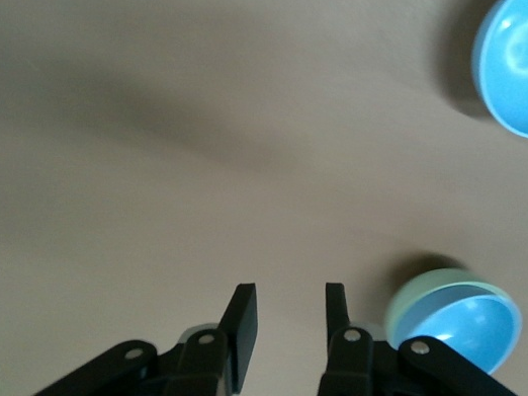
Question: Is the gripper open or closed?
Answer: It is open

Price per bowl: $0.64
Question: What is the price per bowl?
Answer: $0.64

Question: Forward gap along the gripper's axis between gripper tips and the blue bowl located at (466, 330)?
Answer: approximately 24.0 cm

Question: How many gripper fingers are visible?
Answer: There are two gripper fingers visible.

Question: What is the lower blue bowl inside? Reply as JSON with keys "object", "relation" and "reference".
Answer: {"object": "lower blue bowl", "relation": "in", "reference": "pale green bowl"}

